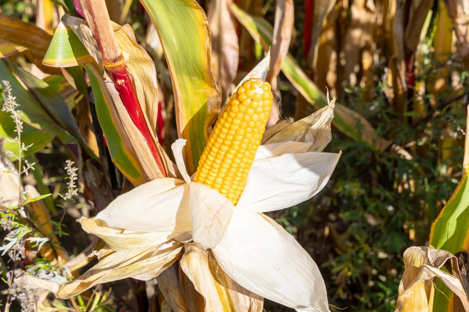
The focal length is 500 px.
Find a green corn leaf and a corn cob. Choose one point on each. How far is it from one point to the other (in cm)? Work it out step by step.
Green corn leaf: at (310, 88), depth ≈ 88.5 cm
Corn cob: at (236, 139), depth ≈ 55.1 cm
Difference in the image plane ≈ 16.6 cm
Depth difference = 88.5 − 55.1 = 33.4 cm
Total distance = √(difference in the image plane² + depth difference²) = √(16.6² + 33.4²) = 37.3 cm
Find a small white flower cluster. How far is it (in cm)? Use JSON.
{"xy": [72, 180], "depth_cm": 63.2}
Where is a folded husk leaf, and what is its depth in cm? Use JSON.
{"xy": [112, 268], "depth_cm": 56.7}
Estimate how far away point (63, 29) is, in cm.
56.3
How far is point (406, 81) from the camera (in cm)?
97.0
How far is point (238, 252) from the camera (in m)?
0.572
